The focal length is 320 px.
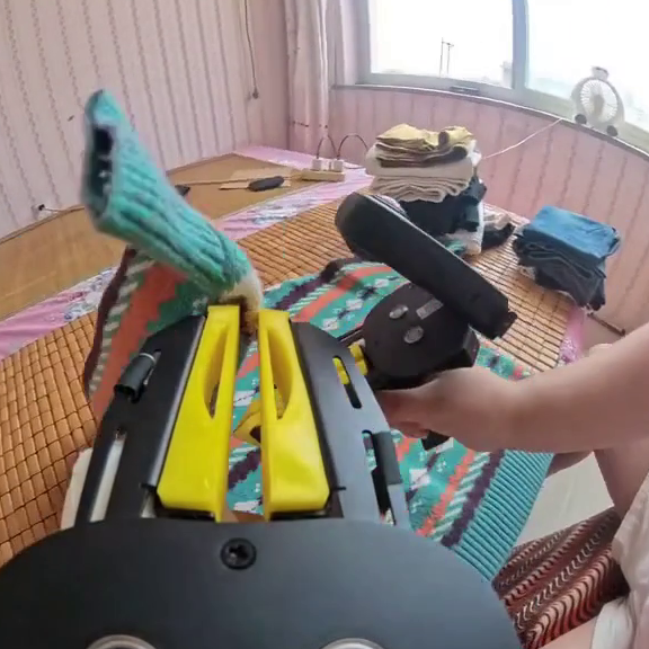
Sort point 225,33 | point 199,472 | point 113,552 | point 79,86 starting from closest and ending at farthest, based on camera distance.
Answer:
point 113,552 < point 199,472 < point 79,86 < point 225,33

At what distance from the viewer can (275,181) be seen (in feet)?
4.084

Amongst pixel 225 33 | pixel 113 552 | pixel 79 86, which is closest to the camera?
pixel 113 552

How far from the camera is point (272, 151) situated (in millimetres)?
1705

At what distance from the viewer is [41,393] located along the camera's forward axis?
0.436m

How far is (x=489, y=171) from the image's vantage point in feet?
5.112

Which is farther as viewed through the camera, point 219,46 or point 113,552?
point 219,46

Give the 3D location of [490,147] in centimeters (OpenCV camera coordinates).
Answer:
(96.4, -92.8, 148.6)

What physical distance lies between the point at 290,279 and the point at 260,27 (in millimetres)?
1983

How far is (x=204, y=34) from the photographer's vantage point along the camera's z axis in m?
1.257

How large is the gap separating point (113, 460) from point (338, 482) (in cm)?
5.3

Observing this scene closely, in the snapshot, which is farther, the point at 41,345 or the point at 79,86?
the point at 79,86

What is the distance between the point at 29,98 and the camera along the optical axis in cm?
79.0

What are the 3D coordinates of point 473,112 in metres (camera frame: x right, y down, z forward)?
(0.889, -1.121, 1.440)

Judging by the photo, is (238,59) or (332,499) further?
(238,59)

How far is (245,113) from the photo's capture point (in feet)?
5.745

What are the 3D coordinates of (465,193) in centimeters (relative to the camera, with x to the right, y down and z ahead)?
(39.8, -34.1, 78.9)

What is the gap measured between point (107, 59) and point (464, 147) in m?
1.691

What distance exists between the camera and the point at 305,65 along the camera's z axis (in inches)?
63.72

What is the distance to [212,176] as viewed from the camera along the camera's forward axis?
1.377 m

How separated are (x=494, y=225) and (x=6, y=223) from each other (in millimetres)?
2118

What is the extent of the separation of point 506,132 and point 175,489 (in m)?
1.984

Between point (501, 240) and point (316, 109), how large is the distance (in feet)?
5.109
